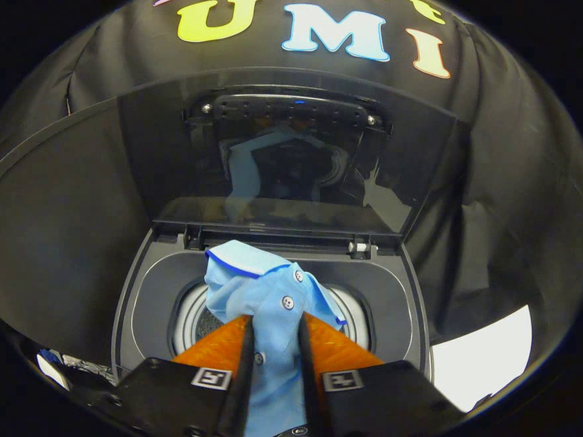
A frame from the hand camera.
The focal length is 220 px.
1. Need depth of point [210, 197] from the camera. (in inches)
Measured from the camera, point [210, 197] is 9.9 inches away.
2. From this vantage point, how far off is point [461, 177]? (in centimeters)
Point [461, 177] sits 67.0 centimeters from the camera.
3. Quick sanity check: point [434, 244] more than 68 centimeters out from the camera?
Yes
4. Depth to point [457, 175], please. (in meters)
Seen from the camera, point [457, 175] lies at a depth of 0.706 meters.
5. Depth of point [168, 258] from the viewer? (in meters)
Looking through the camera, point [168, 258] is about 0.261 meters away.
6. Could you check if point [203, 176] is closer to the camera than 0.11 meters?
No
